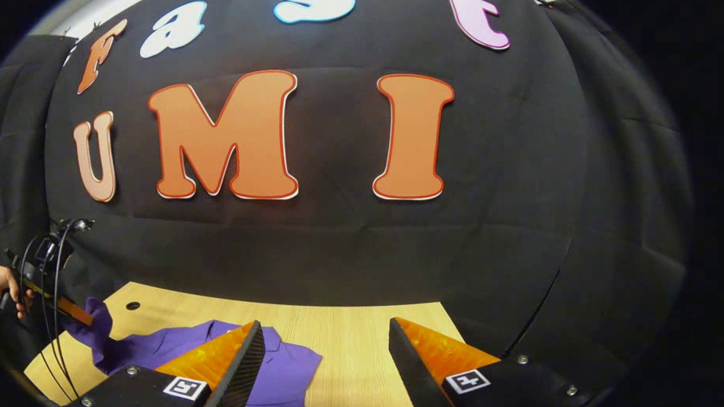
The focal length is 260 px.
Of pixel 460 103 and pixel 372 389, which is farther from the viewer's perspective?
pixel 460 103

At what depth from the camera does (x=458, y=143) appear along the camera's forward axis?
0.505m

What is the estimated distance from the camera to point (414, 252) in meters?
0.615

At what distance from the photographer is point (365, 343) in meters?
0.528

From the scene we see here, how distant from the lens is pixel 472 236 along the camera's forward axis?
1.998ft

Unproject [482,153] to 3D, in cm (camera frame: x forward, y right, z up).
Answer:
(52.0, 27.9, 13.1)

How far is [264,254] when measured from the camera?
22.51 inches

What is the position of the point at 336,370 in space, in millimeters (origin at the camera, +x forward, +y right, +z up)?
(425, -36, -400)

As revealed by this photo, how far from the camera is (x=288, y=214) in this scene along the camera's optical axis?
1.735ft

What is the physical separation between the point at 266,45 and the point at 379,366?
80.7 cm

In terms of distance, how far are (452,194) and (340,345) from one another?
0.480m

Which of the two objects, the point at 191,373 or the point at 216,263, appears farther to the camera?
the point at 216,263

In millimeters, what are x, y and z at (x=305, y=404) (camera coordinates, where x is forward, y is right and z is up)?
(314, -81, -418)

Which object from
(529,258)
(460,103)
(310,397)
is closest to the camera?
(310,397)

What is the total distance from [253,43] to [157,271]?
776 mm

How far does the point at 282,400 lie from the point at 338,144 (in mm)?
570

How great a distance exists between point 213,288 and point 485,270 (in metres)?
0.803

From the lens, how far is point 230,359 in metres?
0.083

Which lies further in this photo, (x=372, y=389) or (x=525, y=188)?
(x=525, y=188)

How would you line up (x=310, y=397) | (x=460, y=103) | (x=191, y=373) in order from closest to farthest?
(x=191, y=373)
(x=310, y=397)
(x=460, y=103)

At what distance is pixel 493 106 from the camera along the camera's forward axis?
18.86 inches

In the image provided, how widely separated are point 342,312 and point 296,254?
0.252 m

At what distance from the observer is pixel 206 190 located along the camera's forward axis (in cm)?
47.9
